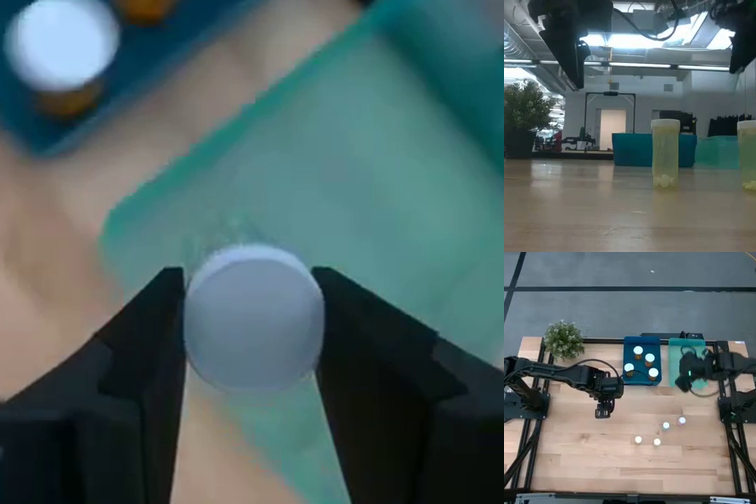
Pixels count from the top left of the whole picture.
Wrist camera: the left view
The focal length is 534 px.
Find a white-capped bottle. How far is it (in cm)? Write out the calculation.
Location: (251, 316)
Opposite edges: (254, 244), (254, 390)
Span in pixels = 390 - 244 = 146 px
Actual span ≈ 2.6 cm
Depth = focal length · actual span / span in pixels = 534 · 2.6 / 146 = 9.5 cm
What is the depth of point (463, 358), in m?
0.071
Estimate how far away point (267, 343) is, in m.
0.092
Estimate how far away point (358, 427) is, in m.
0.077
